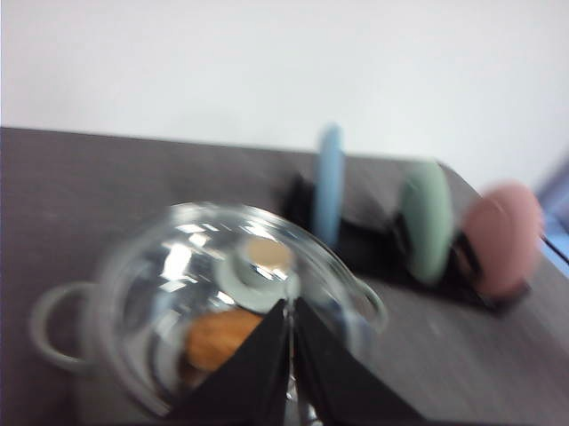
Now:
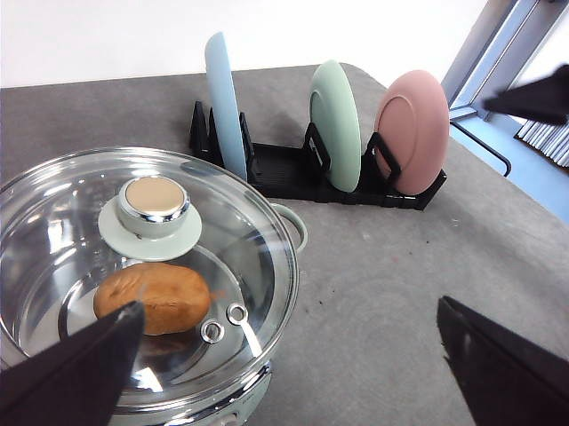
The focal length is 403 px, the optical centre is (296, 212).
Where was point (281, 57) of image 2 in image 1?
[377, 146]
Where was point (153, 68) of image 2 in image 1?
[265, 140]
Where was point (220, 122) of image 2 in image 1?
[321, 199]
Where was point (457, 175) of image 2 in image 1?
[542, 291]
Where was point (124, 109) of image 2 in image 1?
[235, 171]
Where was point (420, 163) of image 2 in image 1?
[504, 271]
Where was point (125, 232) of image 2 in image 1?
[235, 278]
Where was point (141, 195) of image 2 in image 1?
[256, 250]
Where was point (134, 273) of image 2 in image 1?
[228, 319]
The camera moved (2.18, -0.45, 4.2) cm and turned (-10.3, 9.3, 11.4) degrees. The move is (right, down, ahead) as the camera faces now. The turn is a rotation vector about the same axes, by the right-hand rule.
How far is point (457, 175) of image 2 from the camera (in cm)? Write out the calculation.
Match in image 1: (542, 291)
Lens distortion: small
Without the rotation = (542, 291) rotated by (10.3, -9.3, -11.4) degrees = (461, 175)
Parallax in x = 461 − 457 = 4 px, too small to triangulate
Estimated depth ≈ 86.6 cm
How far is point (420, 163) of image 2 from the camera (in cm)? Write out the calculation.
Match in image 1: (504, 271)
Lens distortion: small
Without the rotation = (504, 271) rotated by (10.3, -9.3, -11.4) degrees = (427, 164)
Parallax in x = 427 − 420 = 7 px, too small to triangulate
Estimated depth ≈ 61.1 cm
